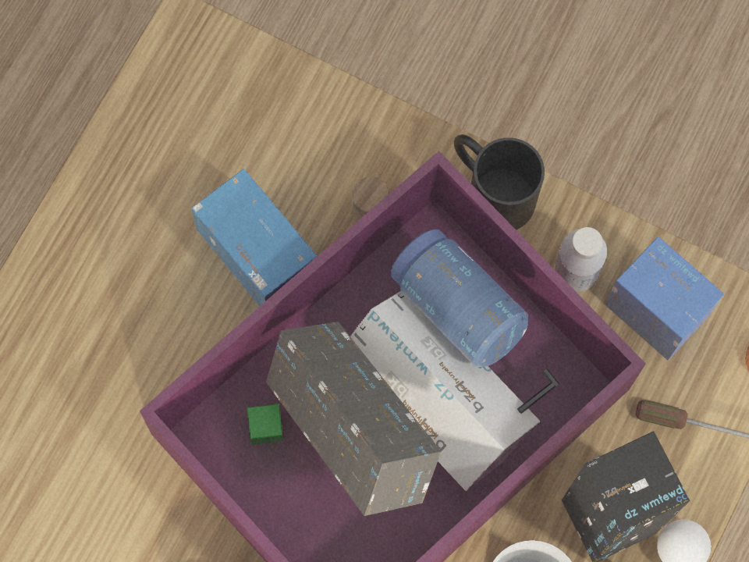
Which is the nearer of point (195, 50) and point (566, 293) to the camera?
point (566, 293)

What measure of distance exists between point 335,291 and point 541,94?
3.127 feet

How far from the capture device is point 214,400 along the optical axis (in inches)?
80.75

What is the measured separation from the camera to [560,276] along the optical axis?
1.969 m

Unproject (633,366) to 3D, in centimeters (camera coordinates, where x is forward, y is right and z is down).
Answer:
(194.5, 25.5, 8.4)

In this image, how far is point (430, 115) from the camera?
214.1 centimetres

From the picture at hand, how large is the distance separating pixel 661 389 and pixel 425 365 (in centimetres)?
27.2

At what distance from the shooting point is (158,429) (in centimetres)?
192.3

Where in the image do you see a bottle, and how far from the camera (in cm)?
[581,258], 200.2 cm

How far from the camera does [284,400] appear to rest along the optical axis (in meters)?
1.954

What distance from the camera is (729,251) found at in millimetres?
2882

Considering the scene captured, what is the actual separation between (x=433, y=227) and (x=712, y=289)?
1.008 ft

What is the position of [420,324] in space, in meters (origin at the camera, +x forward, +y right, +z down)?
(1.994, 0.046, 0.044)

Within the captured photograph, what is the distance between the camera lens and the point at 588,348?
6.680 ft

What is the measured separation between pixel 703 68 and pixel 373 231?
3.586 feet

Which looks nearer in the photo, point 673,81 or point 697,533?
point 697,533

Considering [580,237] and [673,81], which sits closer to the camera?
[580,237]

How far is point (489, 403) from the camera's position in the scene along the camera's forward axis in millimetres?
1969
